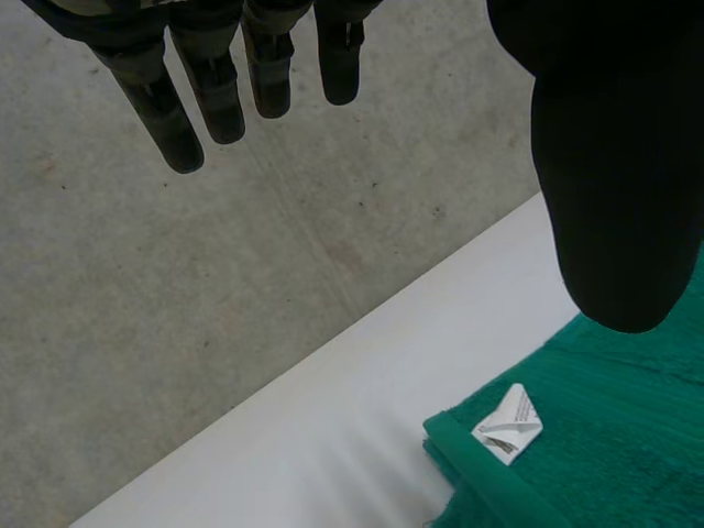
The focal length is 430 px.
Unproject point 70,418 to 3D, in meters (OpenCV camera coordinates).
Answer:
(-0.368, 0.197, 0.557)

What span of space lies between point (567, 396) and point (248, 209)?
49.3 centimetres

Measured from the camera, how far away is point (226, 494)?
15.64 inches

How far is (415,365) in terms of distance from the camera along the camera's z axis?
0.42 metres

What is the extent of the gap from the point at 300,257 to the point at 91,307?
0.29 meters

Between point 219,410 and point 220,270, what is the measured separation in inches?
7.95

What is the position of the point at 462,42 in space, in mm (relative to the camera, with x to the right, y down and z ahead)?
(190, -392, 745)

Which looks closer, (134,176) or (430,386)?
(430,386)

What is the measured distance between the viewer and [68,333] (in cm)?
55.7

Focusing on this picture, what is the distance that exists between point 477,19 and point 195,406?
2.585 ft

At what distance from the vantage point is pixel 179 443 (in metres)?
0.60

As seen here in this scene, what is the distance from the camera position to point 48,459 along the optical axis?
21.65 inches

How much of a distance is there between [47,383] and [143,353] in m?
0.12

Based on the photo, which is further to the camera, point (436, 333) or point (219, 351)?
point (219, 351)

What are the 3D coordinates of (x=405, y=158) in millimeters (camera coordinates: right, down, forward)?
(86, -179, 711)

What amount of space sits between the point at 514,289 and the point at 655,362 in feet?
0.67

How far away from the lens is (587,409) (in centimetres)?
24.6

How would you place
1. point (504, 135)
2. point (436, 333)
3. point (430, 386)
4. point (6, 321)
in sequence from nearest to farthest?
1. point (430, 386)
2. point (436, 333)
3. point (6, 321)
4. point (504, 135)

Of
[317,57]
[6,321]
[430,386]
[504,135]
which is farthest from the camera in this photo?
[504,135]

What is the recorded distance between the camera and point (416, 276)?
71.6 centimetres

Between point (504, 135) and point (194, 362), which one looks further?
point (504, 135)

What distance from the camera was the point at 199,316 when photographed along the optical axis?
60.9 centimetres

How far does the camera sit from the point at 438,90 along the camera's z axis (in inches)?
28.75
